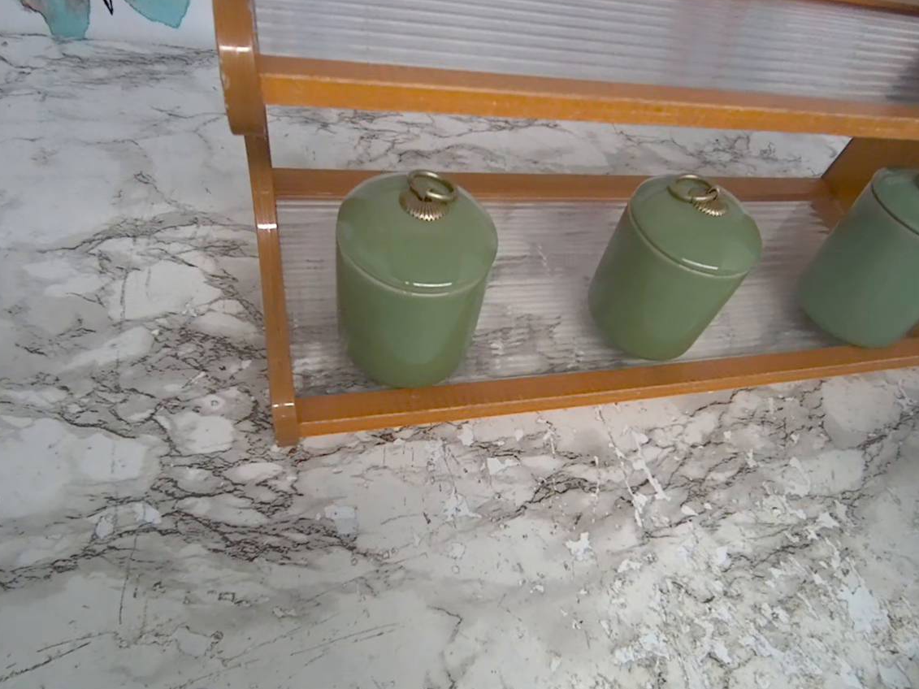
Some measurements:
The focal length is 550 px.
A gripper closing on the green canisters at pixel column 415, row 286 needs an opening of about 2.7 inches.
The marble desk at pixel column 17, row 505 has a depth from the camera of 9.7 inches.
